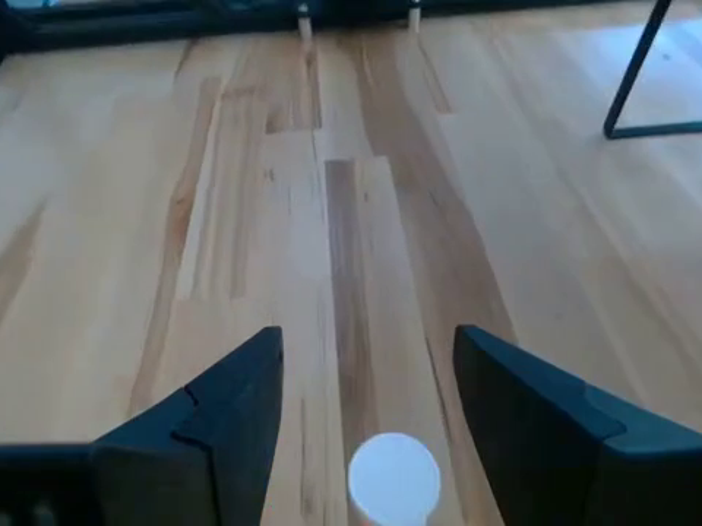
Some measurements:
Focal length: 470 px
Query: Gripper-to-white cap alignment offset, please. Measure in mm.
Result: Right: 8 mm, down: 47 mm.
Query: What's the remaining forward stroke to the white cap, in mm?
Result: 7 mm.
